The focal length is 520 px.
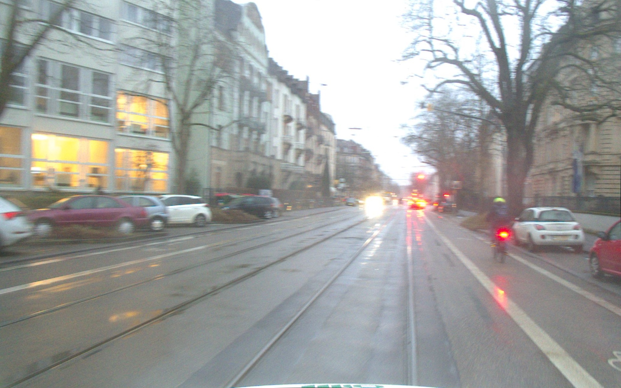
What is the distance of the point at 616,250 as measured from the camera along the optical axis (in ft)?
36.0

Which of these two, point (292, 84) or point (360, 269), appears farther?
point (292, 84)

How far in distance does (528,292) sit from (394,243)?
29.9ft

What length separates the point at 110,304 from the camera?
702 cm

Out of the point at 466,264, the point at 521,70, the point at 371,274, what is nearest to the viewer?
the point at 371,274

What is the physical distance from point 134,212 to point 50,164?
473 inches

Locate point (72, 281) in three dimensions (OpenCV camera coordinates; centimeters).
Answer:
(-404, 143, 868)

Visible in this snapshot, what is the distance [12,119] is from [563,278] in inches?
949

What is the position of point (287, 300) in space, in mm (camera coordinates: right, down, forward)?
(-421, 1540, 7700)

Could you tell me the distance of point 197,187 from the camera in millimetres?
39301

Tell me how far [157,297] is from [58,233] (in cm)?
979

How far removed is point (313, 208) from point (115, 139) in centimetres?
3104

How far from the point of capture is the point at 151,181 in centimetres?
3741

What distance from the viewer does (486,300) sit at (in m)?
8.13

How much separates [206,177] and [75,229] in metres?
29.3

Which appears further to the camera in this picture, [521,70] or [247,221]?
[247,221]

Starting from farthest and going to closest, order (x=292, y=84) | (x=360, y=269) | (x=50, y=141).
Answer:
(x=292, y=84)
(x=50, y=141)
(x=360, y=269)

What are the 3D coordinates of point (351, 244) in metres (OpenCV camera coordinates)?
(1.14, 1.66, 16.80)

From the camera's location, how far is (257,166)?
172 feet

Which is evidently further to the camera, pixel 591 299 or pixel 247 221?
pixel 247 221

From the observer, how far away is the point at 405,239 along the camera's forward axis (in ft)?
68.2

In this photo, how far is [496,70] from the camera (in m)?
23.5

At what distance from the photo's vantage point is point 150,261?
11.4 meters
